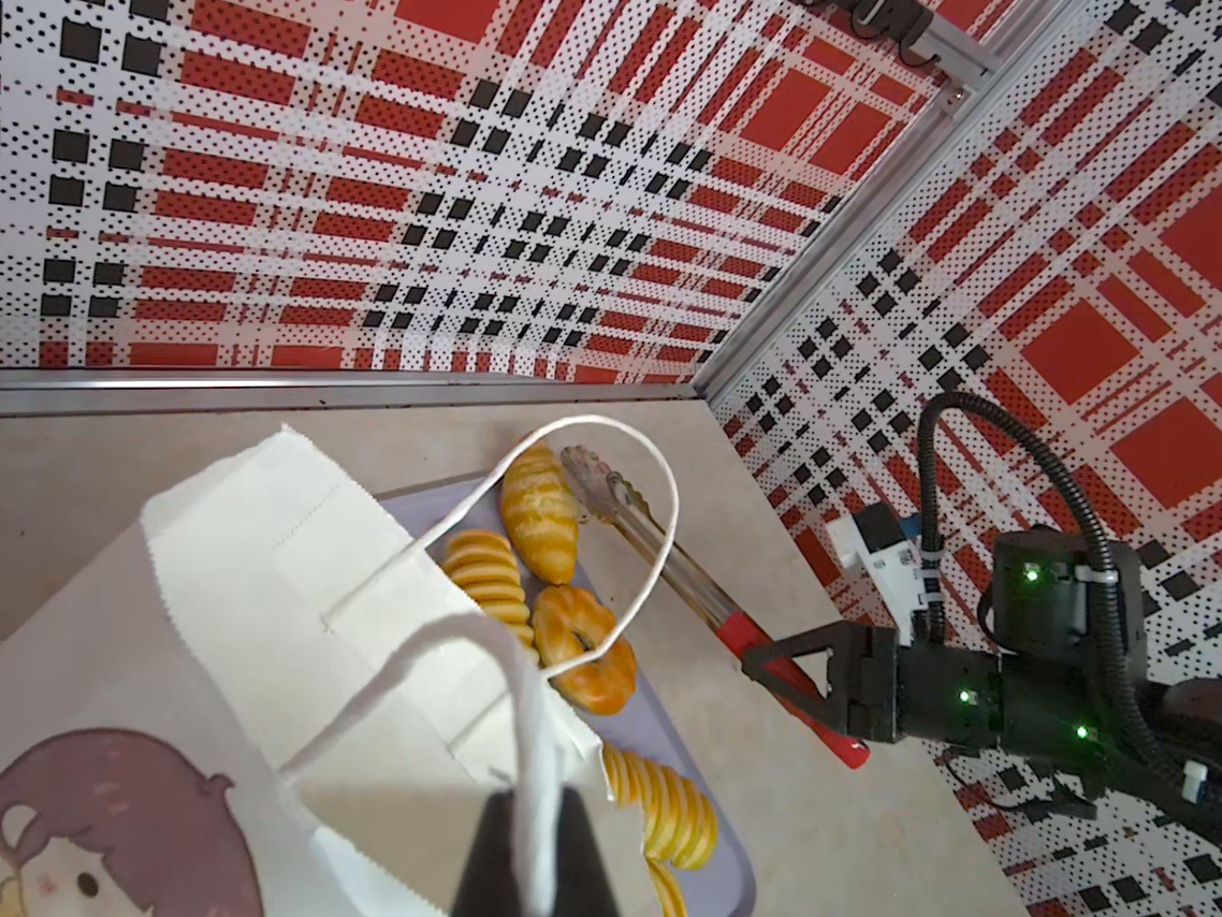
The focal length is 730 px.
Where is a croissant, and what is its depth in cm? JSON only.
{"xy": [541, 514], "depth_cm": 62.1}
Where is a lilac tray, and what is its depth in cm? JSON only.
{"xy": [721, 890], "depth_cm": 53.9}
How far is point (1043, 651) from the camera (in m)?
0.426
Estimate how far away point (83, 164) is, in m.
0.462
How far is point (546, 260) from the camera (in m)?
0.722
